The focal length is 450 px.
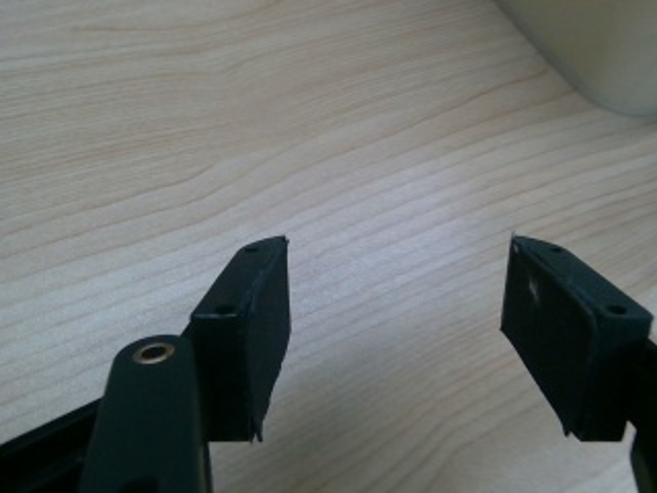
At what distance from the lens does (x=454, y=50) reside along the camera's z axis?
0.673 ft

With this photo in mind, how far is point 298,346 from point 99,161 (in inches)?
3.93

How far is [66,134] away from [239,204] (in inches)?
2.84

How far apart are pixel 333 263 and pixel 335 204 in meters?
0.024

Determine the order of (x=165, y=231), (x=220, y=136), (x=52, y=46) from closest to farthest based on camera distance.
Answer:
(x=165, y=231) → (x=220, y=136) → (x=52, y=46)

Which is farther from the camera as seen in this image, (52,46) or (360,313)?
(52,46)

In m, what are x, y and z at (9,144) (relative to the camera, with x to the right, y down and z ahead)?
(-0.115, -0.037, 0.166)

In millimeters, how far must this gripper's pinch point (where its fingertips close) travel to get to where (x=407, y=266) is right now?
36

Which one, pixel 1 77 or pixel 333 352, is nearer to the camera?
pixel 333 352

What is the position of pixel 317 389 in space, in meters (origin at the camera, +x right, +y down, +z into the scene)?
(-0.003, 0.041, 0.127)

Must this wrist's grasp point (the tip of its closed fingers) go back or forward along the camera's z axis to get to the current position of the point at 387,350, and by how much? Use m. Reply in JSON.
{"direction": "forward", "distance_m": 0.020}

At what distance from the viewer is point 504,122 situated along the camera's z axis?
7.21 inches

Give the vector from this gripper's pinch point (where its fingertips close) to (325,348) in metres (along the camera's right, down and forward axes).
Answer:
(-0.017, 0.023, 0.020)

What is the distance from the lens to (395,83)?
0.630ft

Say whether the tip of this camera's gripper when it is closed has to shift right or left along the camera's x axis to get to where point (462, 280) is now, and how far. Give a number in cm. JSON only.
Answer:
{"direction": "right", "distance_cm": 2.9}

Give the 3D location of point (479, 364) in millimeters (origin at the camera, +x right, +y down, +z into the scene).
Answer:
(46, 36, 131)

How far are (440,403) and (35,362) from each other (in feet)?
0.375

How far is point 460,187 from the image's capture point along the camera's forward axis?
6.48 inches

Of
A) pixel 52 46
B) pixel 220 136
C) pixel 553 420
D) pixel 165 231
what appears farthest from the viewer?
pixel 52 46

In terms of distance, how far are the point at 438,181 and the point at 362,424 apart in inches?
3.58

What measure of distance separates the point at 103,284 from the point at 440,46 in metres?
0.174

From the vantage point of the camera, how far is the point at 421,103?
18.6 cm

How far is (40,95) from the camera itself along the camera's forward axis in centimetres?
17.9

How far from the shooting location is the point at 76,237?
14.8cm

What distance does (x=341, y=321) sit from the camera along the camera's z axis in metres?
0.137

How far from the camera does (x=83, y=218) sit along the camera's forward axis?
0.152m

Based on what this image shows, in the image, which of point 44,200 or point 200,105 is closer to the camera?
point 44,200
